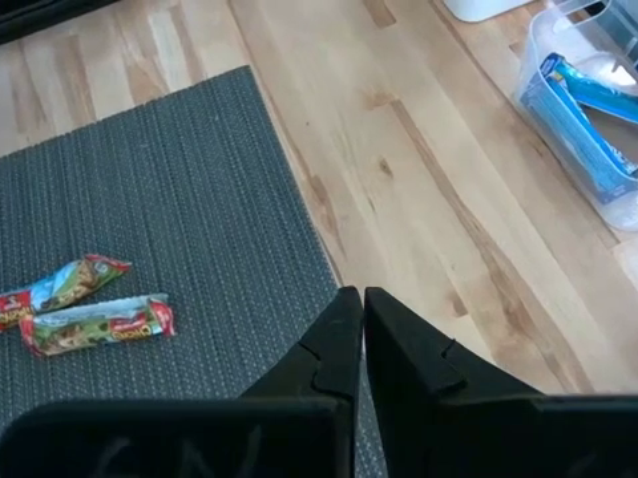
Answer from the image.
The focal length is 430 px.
Input: Find the depth of the surface at [403, 299]. [inches] A rough figure will do.
Output: 14 in
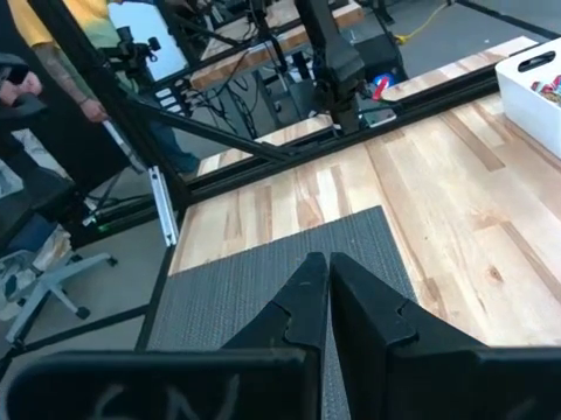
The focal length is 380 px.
Input: Find the depth of the surface at [82, 147]. [inches] A rough figure will do.
Output: 126 in
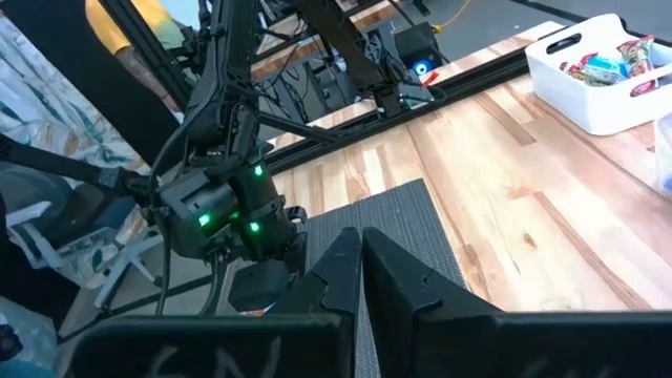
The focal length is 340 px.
Input: Find the depth of the surface at [479, 113]. [inches] A rough figure will do.
Output: 24 in
